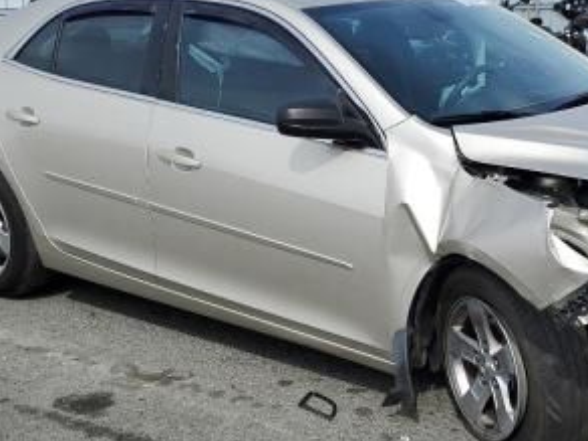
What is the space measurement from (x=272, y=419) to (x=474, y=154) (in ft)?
4.32

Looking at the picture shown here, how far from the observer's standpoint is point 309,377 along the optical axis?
4903 mm

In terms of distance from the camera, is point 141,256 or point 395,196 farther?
point 141,256

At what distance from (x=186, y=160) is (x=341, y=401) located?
45.8 inches

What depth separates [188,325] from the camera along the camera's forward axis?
5.62m

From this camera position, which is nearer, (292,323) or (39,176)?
(292,323)

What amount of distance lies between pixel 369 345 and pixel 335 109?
2.88ft

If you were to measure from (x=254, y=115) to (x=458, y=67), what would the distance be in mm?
838

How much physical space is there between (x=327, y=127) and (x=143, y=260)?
131 centimetres

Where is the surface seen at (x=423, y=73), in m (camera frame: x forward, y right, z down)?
(4.53, 0.51, -0.57)

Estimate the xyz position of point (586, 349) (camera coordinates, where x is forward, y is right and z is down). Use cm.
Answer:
(378, 96, 42)

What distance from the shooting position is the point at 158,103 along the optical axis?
5.02 meters

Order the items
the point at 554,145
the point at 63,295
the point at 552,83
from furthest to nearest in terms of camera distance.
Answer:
1. the point at 63,295
2. the point at 552,83
3. the point at 554,145

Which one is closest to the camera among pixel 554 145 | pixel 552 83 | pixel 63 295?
pixel 554 145

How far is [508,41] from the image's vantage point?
506 centimetres

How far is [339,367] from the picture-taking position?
4974 mm

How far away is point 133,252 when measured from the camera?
17.0 feet

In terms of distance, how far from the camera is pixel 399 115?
4.23 metres

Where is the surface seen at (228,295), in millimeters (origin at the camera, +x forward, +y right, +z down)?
(4810, -265, 304)

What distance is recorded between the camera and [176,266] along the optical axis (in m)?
5.00

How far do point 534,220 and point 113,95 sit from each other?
2236 mm

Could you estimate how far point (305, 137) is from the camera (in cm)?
436
